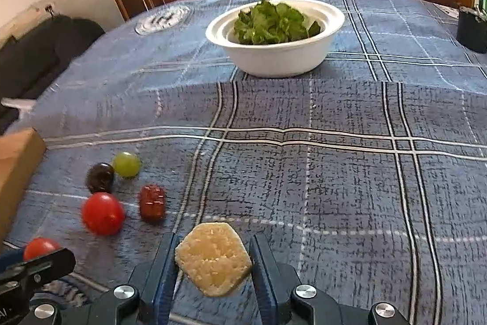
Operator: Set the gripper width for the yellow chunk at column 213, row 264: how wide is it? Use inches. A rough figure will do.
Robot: 1
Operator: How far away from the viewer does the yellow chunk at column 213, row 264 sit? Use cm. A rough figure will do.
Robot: 10
